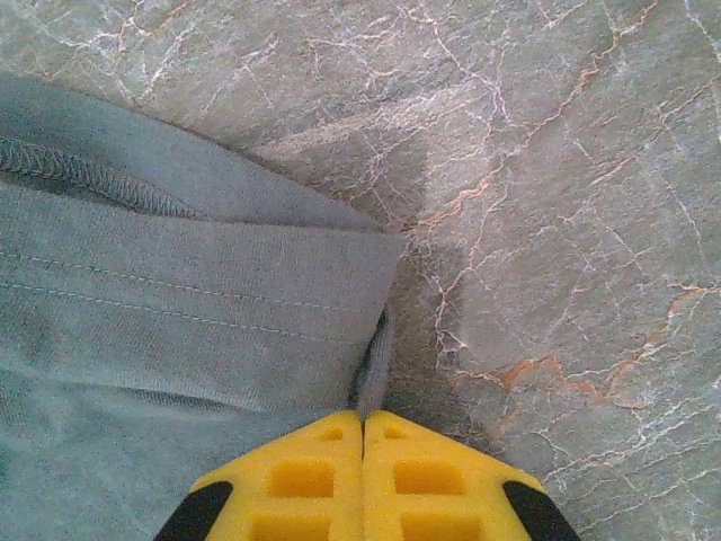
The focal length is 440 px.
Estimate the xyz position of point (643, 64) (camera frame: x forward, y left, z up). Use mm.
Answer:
(104, -66, 48)

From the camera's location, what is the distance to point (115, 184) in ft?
0.341

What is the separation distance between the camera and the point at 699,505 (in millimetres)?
129

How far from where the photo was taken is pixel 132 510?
12.3cm

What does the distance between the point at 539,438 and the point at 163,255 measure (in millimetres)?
111

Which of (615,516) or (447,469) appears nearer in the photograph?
(447,469)

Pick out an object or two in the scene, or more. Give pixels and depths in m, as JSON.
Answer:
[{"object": "t-shirt", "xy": [170, 317], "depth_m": 0.101}]

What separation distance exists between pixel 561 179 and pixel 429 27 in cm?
4.9

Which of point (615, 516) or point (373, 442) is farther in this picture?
point (615, 516)

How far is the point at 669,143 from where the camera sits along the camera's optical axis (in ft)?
0.353

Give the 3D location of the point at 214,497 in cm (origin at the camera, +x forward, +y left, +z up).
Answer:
(6.1, 2.1, -3.2)

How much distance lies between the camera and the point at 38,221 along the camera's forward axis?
100 millimetres

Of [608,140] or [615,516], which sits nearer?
[608,140]

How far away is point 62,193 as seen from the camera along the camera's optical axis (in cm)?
10.5

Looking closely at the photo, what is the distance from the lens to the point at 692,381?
0.121 m

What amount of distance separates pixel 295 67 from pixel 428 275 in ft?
0.199

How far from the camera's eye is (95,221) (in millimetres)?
100
